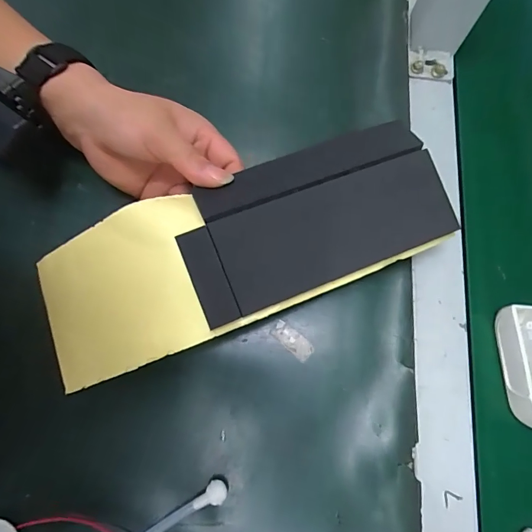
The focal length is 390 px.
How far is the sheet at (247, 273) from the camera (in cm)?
25.2
